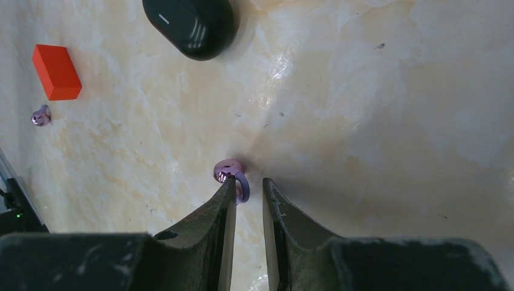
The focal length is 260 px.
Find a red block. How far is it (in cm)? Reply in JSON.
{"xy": [54, 66], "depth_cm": 25.7}
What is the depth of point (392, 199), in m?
0.115
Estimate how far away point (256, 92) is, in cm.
14.6
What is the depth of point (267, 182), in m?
0.132
